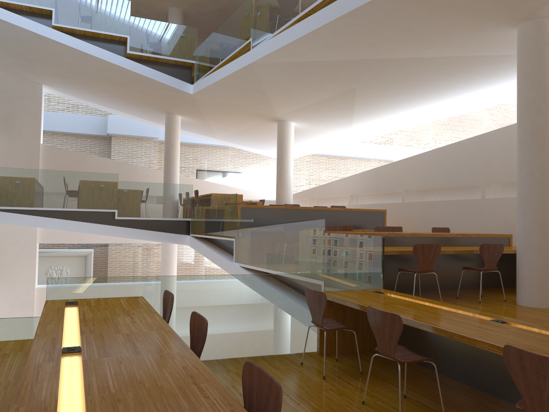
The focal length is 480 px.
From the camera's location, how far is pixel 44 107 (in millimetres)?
13838

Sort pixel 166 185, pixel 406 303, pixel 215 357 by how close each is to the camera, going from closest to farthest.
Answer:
pixel 406 303 → pixel 215 357 → pixel 166 185

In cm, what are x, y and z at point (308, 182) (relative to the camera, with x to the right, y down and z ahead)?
(105, -75, 1489)

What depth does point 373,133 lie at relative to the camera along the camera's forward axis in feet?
38.4

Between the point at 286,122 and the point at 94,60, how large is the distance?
4615mm

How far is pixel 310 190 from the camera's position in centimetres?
1443

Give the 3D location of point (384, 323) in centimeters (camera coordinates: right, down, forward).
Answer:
(73, 78, 315)

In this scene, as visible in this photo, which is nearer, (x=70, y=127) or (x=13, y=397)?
(x=13, y=397)

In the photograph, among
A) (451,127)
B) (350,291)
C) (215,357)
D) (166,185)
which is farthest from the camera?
(166,185)

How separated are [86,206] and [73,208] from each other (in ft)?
0.82

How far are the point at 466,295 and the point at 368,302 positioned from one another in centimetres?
270

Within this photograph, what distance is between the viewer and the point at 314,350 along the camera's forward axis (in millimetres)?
4655

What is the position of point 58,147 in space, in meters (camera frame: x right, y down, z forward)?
(-6.25, -1.68, 13.73)

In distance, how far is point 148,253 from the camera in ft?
48.8

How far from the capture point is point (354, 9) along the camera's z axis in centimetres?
545

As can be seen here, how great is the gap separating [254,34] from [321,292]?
5457mm

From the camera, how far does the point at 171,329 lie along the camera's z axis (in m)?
2.88

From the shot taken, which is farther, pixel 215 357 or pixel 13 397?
pixel 215 357

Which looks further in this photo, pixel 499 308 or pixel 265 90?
pixel 265 90

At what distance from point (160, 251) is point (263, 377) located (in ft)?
45.0

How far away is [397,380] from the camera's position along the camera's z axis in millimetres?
3882

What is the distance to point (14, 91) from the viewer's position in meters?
13.2

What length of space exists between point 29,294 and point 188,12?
9.08 metres
